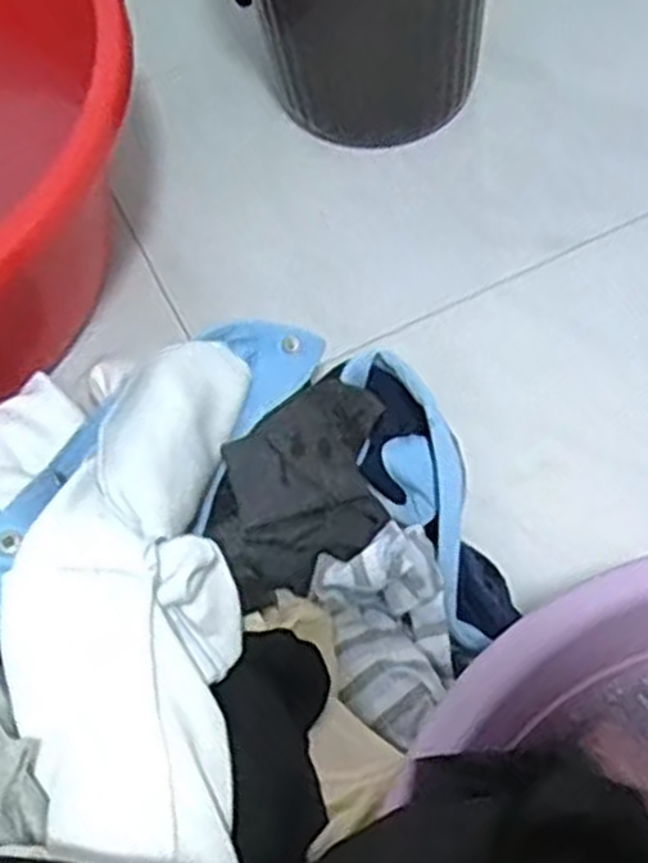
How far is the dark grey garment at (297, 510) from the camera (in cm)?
60.4
